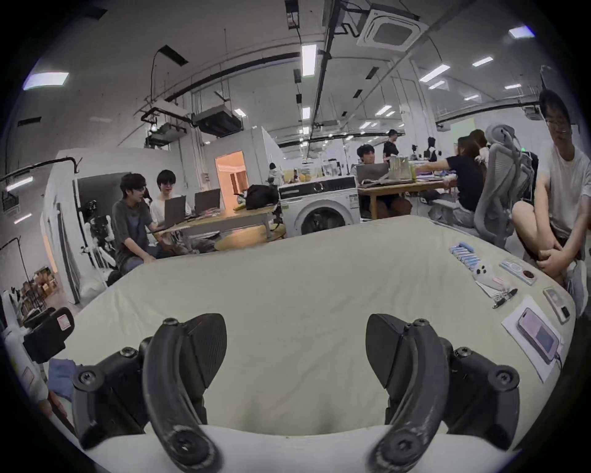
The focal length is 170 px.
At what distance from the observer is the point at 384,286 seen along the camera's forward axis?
0.416m

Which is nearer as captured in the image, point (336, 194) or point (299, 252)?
point (299, 252)

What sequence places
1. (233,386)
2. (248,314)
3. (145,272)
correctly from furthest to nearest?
1. (145,272)
2. (248,314)
3. (233,386)

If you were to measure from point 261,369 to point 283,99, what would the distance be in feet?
26.025

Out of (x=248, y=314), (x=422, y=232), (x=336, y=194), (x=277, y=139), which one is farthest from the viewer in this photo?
(x=277, y=139)

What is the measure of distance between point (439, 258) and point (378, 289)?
0.275 m

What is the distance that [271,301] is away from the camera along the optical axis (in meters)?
0.458

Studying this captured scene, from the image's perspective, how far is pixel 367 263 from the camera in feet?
1.806

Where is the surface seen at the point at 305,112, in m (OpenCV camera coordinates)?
(0.392, -4.932, 5.842)

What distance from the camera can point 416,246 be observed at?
0.575 meters

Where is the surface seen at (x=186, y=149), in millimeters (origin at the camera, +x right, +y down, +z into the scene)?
(-3809, -3063, 4856)

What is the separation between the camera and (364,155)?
1917mm

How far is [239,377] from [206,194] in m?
1.528

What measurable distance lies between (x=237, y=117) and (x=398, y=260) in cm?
665.0

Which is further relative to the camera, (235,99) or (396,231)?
(235,99)

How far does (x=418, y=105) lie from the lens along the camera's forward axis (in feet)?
12.610

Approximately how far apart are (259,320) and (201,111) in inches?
278.05

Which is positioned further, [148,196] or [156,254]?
[148,196]

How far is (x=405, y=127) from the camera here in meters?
4.638

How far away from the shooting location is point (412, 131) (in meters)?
4.425

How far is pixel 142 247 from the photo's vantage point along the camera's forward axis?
1286 millimetres

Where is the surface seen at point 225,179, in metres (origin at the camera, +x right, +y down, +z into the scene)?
(-2.626, -2.136, 6.032)

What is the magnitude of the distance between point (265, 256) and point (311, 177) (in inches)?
33.74
